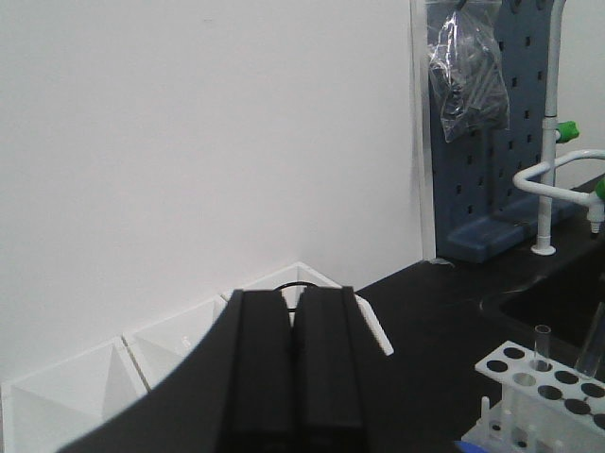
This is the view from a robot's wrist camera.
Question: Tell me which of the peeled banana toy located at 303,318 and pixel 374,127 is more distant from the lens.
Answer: peeled banana toy not found

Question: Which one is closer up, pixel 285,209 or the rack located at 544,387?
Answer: the rack located at 544,387

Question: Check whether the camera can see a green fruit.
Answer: no

